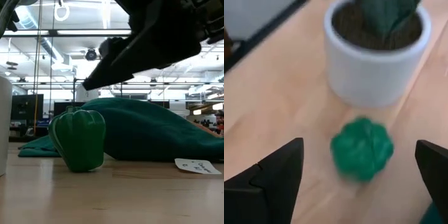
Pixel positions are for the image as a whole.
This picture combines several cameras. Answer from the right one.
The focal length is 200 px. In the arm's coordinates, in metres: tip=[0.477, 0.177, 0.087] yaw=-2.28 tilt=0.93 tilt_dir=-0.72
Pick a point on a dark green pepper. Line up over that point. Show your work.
Dark green pepper: pixel (361, 149)
Where the gripper would land: (352, 171)
Error right in the picture ≈ 0.006 m
Error up in the picture ≈ 0.013 m
Picture right, in the arm's axes = (cos(yaw), sin(yaw)) = (cos(-2.28), sin(-2.28)) = (-0.651, -0.759)
Picture up, in the arm's axes = (-sin(yaw), cos(yaw)) = (0.759, -0.651)
Move = error right × picture right + error up × picture up = 0.006 × (-0.651, -0.759) + 0.013 × (0.759, -0.651) = (0.006, -0.013) m
Target = tip + move = (0.477, 0.177) + (0.006, -0.013) = (0.483, 0.164) m
Distance to move = √(0.006² + (-0.013)²) = 0.014 m
Already lined up (within 0.02 m)? 0.014 < 0.02, so yes
